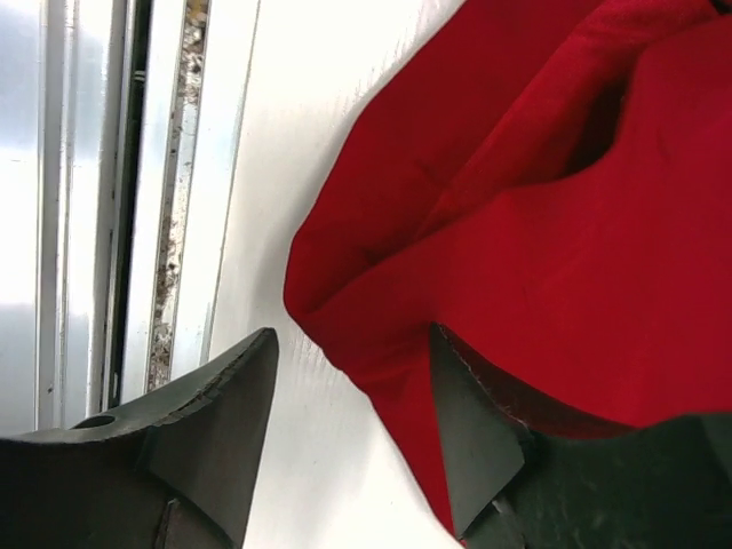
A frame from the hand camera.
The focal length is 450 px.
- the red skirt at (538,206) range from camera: 16 centimeters.
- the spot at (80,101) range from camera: 15 centimeters.
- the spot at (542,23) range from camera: 15 centimeters.
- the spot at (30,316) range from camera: 16 centimeters.
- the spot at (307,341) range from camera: 19 centimeters.
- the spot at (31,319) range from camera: 16 centimeters.
